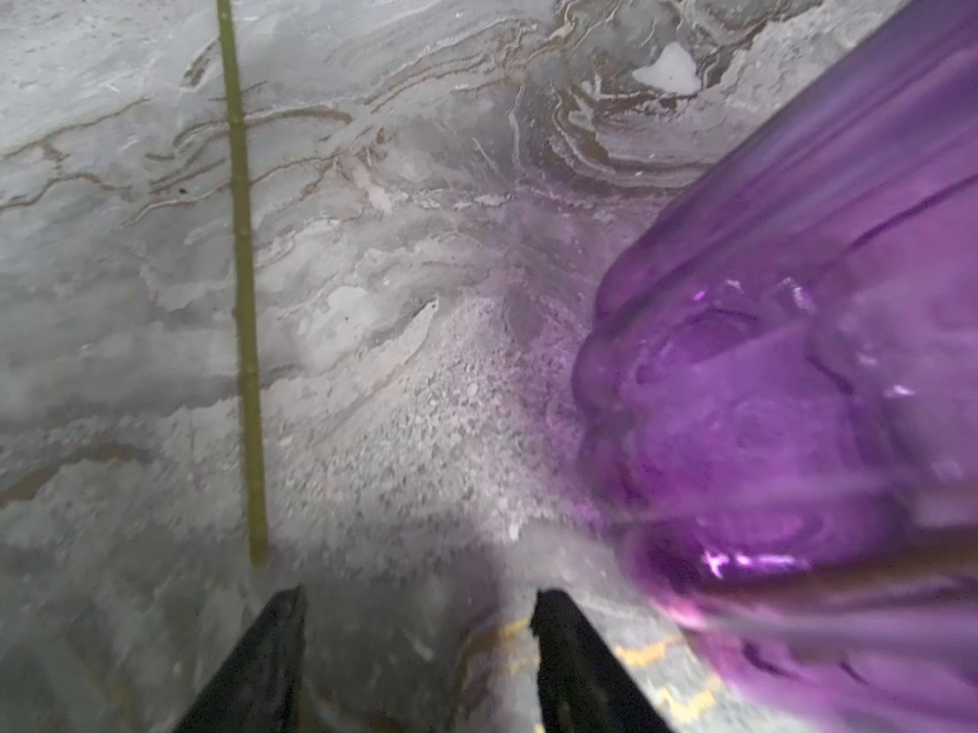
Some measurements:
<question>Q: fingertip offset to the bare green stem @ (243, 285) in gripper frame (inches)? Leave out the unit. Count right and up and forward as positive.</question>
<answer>-1.8, 1.7, 2.6</answer>
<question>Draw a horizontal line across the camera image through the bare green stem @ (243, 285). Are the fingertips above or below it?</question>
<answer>below</answer>
